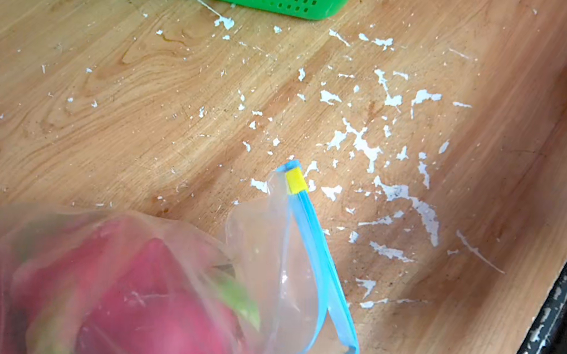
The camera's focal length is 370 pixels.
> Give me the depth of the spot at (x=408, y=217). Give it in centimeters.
Roughly 31.4 centimeters.
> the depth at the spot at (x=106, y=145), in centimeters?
About 27.4 centimeters from the camera.
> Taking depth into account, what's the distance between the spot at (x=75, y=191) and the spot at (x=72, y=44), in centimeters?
Straight line: 11.3 centimeters.
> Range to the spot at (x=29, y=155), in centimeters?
25.9 centimeters from the camera.
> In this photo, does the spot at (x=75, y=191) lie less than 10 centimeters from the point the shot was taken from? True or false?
false
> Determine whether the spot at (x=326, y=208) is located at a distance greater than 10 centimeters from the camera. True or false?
true
